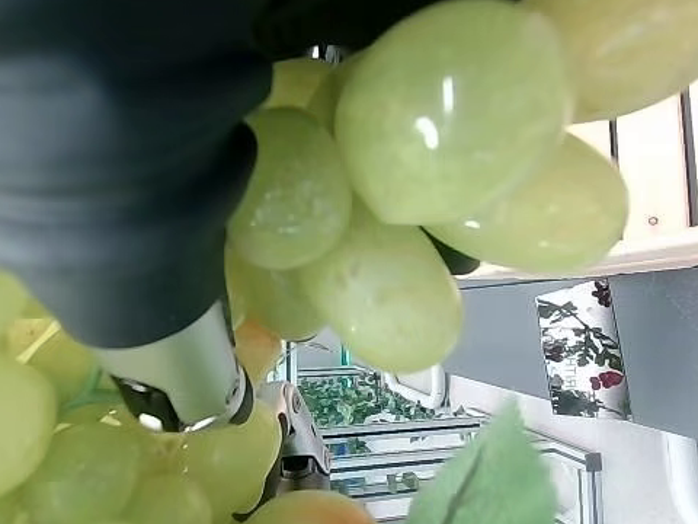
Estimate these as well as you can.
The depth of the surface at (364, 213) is 8.6 cm.
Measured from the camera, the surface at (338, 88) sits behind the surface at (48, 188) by 3.7 cm.
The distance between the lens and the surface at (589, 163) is 8.5 cm.
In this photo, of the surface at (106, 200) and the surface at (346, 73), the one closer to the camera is the surface at (106, 200).
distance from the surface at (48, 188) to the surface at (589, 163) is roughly 8.2 cm
